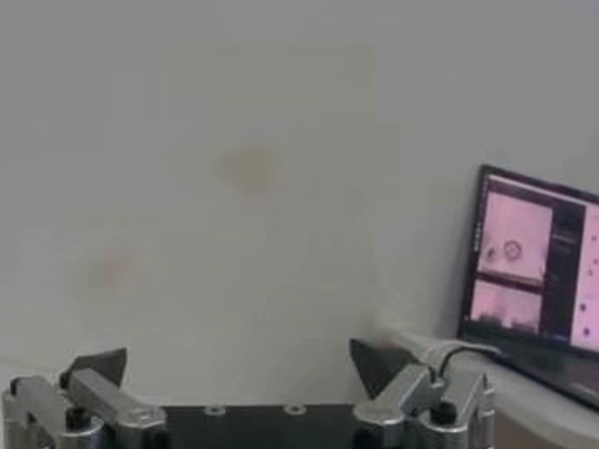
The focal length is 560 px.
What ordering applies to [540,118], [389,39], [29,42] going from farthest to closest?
1. [540,118]
2. [389,39]
3. [29,42]

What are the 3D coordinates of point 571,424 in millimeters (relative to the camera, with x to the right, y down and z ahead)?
(224, 167, 498)

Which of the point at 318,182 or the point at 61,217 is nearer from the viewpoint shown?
the point at 61,217

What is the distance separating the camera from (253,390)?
77.0 centimetres

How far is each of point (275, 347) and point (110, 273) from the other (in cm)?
25.0

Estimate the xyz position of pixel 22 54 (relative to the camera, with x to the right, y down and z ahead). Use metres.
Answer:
(-0.354, -0.218, 0.664)

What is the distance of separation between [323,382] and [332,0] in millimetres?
530

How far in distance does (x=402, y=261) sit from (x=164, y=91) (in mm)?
412

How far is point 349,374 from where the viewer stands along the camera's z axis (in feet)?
2.672

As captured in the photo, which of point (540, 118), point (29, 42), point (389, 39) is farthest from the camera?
point (540, 118)

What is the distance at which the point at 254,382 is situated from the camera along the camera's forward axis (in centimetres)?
77.1

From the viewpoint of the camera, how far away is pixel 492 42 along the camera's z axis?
2.780 feet

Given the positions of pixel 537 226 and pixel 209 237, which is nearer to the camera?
pixel 209 237

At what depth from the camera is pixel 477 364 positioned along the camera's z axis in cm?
65.5

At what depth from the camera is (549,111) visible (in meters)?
0.885

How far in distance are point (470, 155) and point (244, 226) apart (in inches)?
13.76

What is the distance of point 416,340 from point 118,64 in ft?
1.694

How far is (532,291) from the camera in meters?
0.848

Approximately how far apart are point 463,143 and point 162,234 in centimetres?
45.3

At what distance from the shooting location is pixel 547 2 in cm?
87.1

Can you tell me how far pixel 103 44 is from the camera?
679 mm

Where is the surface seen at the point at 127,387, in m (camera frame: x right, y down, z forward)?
(-0.228, 0.215, 0.704)

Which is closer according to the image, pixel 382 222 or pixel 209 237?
pixel 209 237
